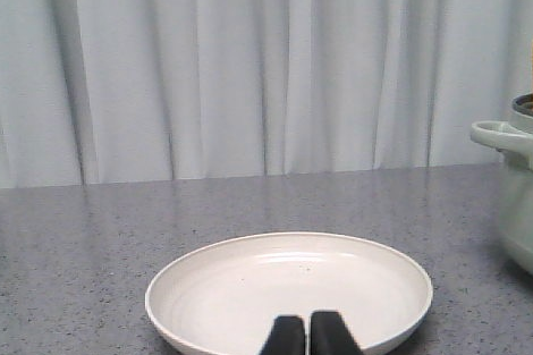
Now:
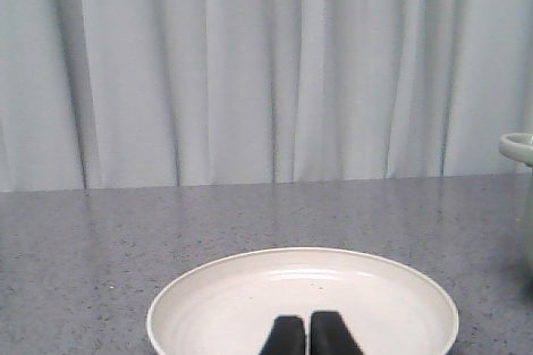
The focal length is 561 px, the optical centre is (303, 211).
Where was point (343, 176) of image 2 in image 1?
[332, 168]
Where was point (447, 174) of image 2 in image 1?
[432, 164]
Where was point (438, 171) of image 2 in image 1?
[423, 162]
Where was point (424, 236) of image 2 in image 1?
[408, 222]
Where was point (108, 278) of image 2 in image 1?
[108, 265]
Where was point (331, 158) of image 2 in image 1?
[320, 151]
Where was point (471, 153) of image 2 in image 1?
[454, 144]
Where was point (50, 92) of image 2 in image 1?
[47, 92]
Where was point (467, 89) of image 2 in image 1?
[450, 81]
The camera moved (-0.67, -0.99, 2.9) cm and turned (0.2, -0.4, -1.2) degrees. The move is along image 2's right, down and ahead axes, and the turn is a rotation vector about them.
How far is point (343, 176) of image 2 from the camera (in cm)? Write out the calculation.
In image 1: (332, 168)
Lens distortion: small
Corrected for the turn = (332, 168) rotated by (-0.2, 0.4, 1.2) degrees = (337, 171)
Shift in x = 337 - 343 = -6 px, too small to triangulate
Depth ≈ 79.7 cm
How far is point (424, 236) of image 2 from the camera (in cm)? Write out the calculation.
In image 1: (408, 222)
Lens distortion: small
Corrected for the turn = (408, 222) rotated by (-0.2, 0.4, 1.2) degrees = (412, 226)
Shift in x = 412 - 424 = -12 px
Pixels from centre = 412 - 303 = 109 px
Depth = (focal length * move right - pixels from centre * move ahead) / shift = (561 * (-0.67) - 109 * 2.9) / (-12) = (-375.87 - 316.1) / (-12) = -691.97 / (-12) = 57.7 cm
